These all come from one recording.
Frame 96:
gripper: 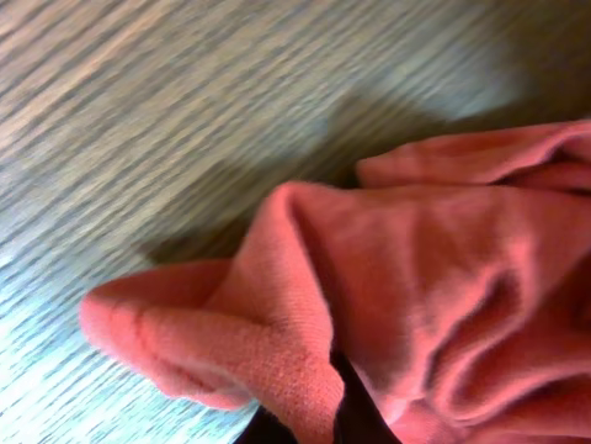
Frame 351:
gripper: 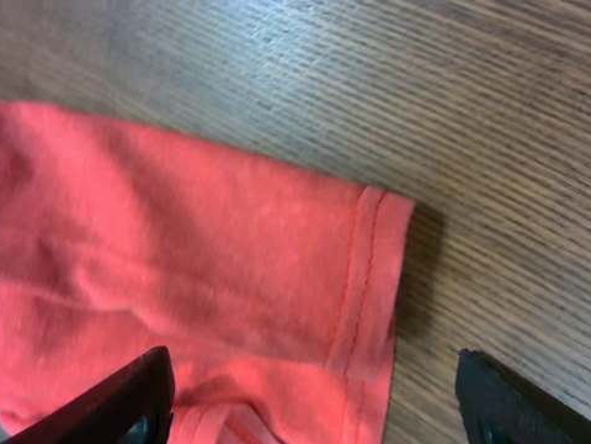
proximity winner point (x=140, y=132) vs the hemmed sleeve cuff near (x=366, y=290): The hemmed sleeve cuff near (x=366, y=290)
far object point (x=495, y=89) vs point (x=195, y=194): Point (x=195, y=194)
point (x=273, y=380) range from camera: 5.6 inches
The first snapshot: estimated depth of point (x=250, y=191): 3.8 inches
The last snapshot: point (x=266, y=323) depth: 5.2 inches
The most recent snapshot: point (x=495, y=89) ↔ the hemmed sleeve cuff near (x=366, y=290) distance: 2.5 inches
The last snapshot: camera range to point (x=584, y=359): 4.0 inches
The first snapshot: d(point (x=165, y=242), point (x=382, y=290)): 2.0 inches
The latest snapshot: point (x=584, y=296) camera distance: 3.9 inches
